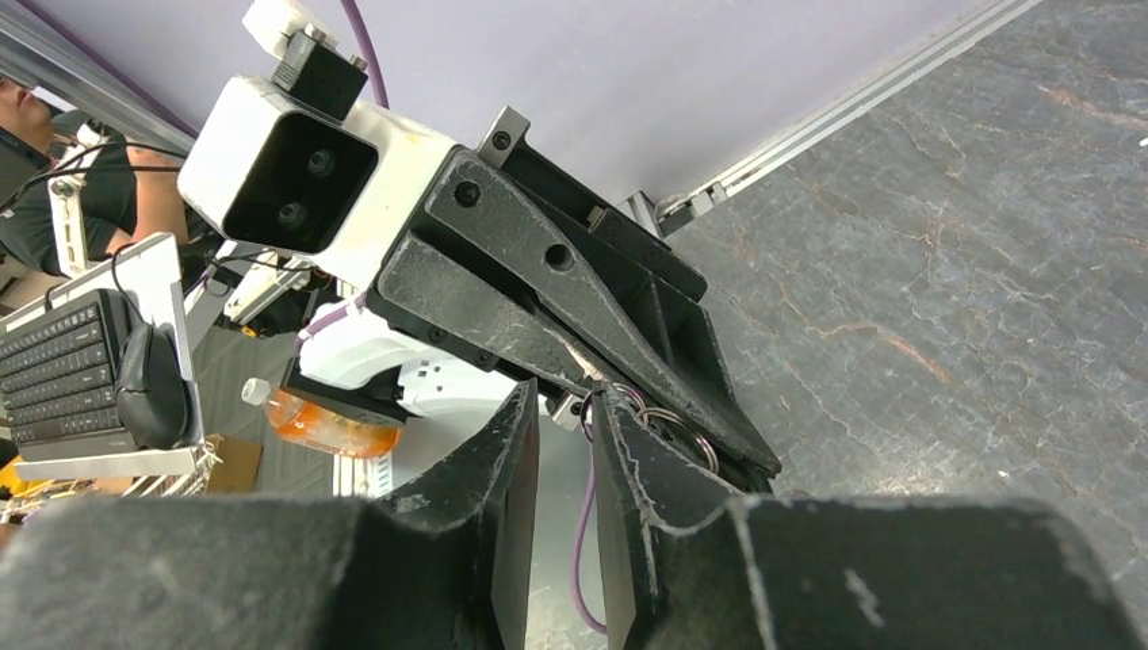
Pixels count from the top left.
**How far is the keyboard from me, looking through this camera in centimeters? No need to be exact.**
54 centimetres

**How far apart are the keyboard at pixel x=62, y=359 and the mouse at pixel x=148, y=392 in real space, point to point in centimeters? No need to be exact.**
18 centimetres

**Depth of the mouse from the viewer in centimeters? No need to be exact.**
45 centimetres

**length the mouse please
In centimeters, please. No need to be exact.**
10 centimetres

